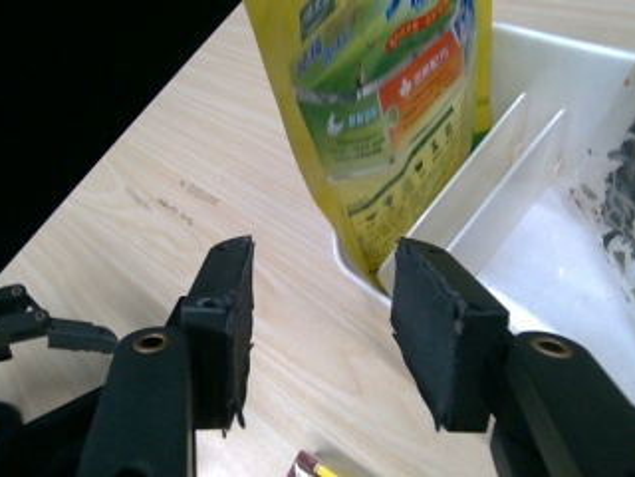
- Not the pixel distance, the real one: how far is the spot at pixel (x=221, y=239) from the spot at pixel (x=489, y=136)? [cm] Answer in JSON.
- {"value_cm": 20.0}
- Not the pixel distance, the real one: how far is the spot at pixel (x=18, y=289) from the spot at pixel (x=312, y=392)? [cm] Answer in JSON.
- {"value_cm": 18.8}
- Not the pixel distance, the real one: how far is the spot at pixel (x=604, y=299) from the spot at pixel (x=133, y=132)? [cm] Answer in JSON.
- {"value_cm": 41.4}
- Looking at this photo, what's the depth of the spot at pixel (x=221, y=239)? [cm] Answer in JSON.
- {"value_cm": 33.1}
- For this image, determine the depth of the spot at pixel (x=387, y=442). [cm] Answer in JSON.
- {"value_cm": 23.5}
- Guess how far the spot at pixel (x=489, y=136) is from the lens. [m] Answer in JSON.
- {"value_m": 0.227}
